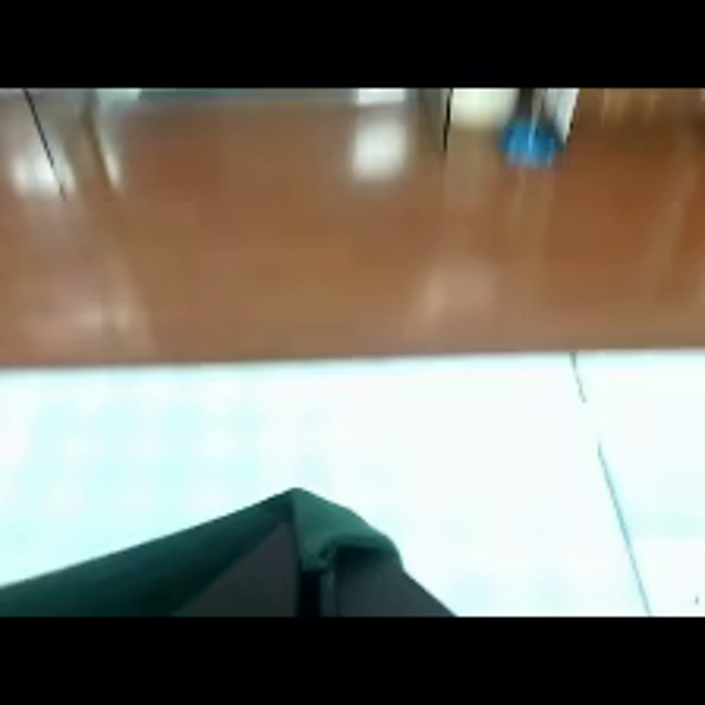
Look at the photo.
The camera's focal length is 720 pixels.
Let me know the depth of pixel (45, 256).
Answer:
roughly 1.028 m
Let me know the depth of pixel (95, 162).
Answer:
roughly 1.173 m
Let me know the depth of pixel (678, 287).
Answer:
roughly 0.948 m
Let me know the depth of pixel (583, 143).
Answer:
roughly 1.158 m
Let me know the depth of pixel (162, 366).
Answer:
roughly 0.890 m
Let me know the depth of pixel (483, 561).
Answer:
roughly 0.717 m
